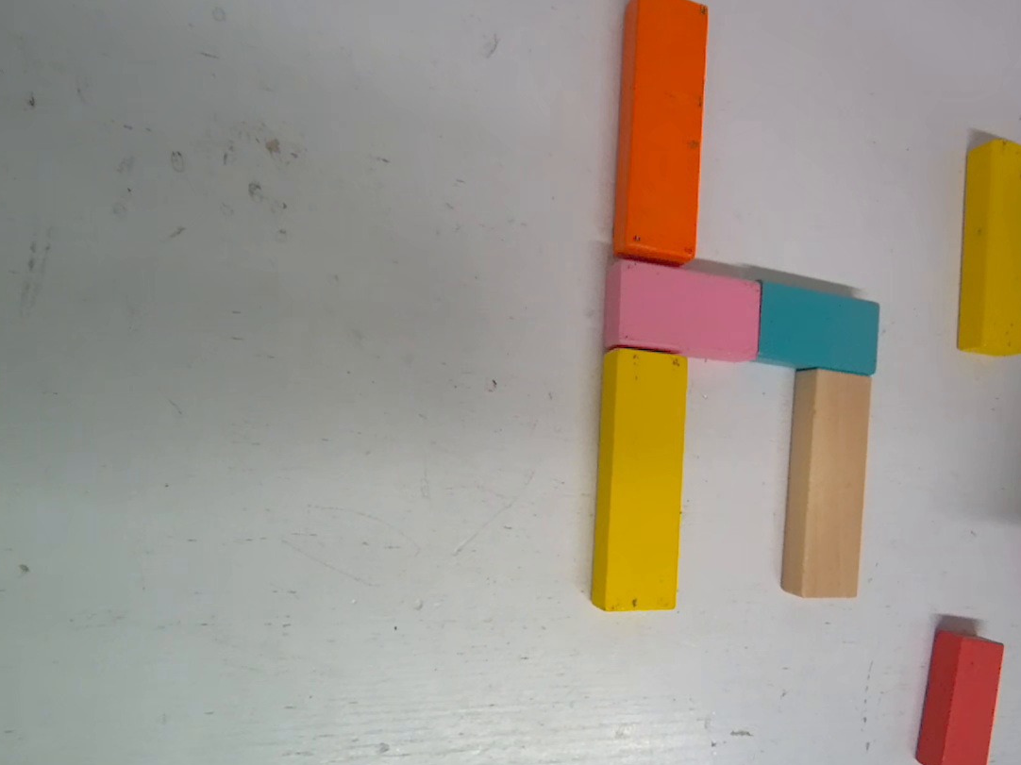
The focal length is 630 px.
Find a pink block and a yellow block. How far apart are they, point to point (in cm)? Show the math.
Pink block: pixel (682, 312), depth ≈ 23.2 cm
Yellow block: pixel (644, 378), depth ≈ 22.9 cm
Difference across the image ≈ 2.7 cm
Depth difference = 23.2 - 22.9 = 0.3 cm
Total distance = sqrt(difference across the image^2 + depth difference^2) = sqrt(2.7^2 + 0.3^2) = 2.7 cm
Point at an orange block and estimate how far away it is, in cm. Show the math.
Position in the image: (663, 21)
Edge pixels: (620, 123), (701, 127)
Apparent size = sqrt((701 - 620)^2 + (127 - 123)^2) = 81 px
Physical size ≈ 3.1 cm
Distance = focal length * physical size / apparent size = 630 * 3.1 / 81 = 24.1 cm
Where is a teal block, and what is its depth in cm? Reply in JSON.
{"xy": [821, 331], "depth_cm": 25.5}
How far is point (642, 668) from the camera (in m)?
0.249
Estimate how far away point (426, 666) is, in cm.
22.0
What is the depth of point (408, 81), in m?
0.211
